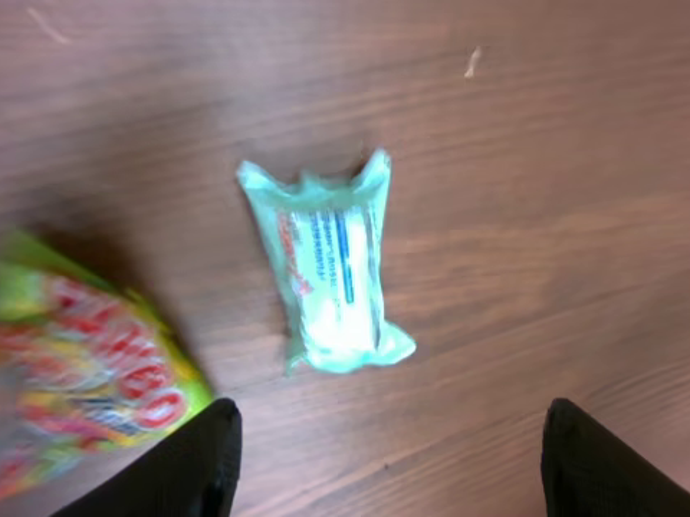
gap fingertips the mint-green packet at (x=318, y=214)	16.0 centimeters
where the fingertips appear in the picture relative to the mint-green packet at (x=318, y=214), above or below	below
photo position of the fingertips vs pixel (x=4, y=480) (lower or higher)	higher
